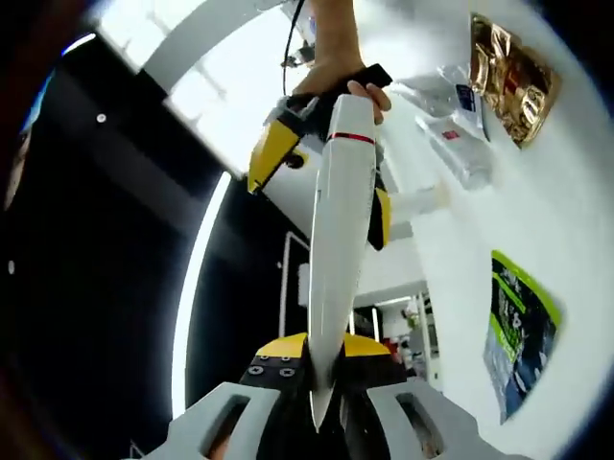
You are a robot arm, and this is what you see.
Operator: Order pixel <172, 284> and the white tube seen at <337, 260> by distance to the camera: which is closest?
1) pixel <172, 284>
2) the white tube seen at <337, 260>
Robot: 2) the white tube seen at <337, 260>
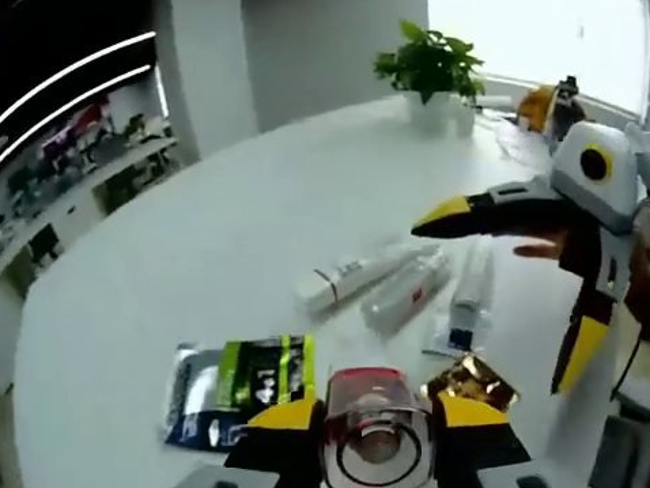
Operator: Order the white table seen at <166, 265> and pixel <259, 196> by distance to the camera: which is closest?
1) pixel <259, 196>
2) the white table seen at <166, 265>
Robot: 2) the white table seen at <166, 265>
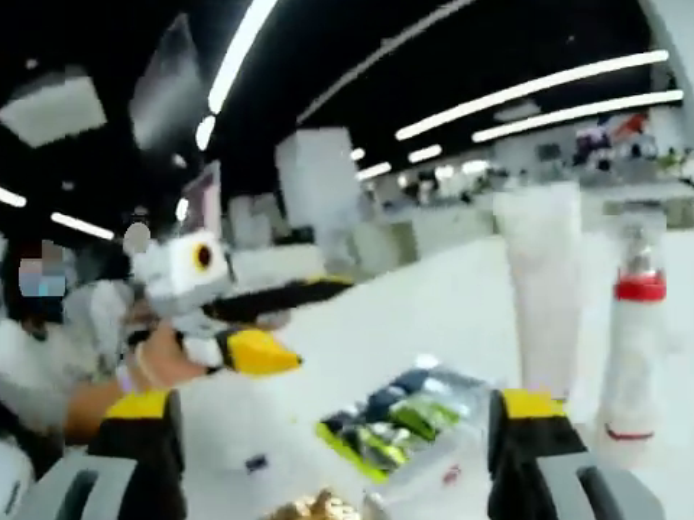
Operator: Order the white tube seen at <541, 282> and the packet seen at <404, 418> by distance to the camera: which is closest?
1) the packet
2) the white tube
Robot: 2) the white tube
